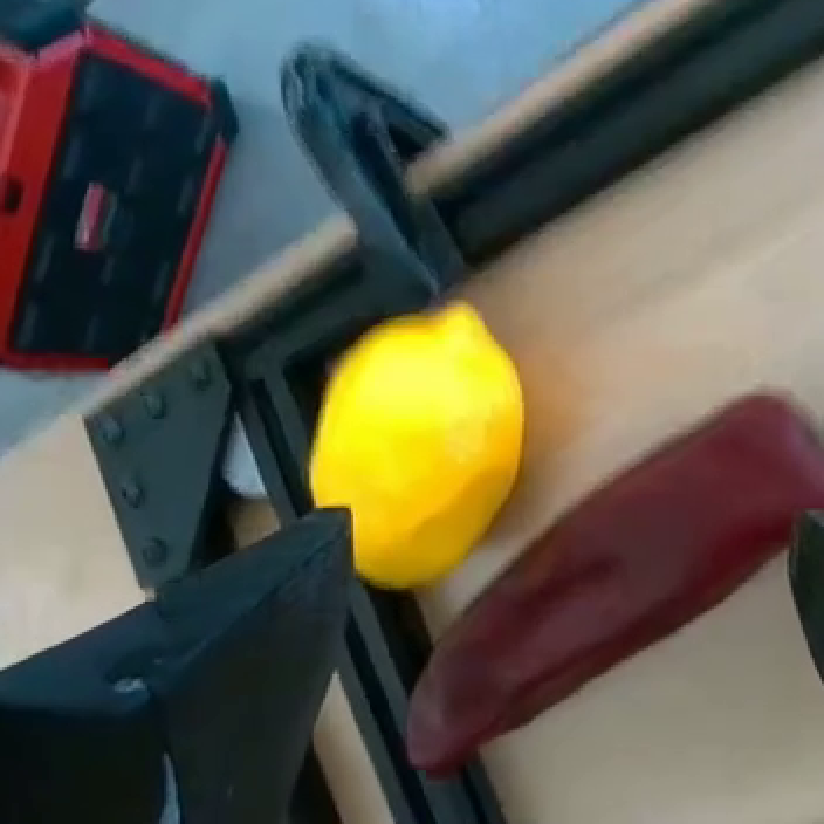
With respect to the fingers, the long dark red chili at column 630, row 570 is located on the right.
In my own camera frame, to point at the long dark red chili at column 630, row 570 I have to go down.
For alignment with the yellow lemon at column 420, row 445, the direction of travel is left.
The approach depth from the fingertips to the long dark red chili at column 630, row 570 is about 41mm.
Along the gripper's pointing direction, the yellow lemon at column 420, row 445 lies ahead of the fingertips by 56mm.
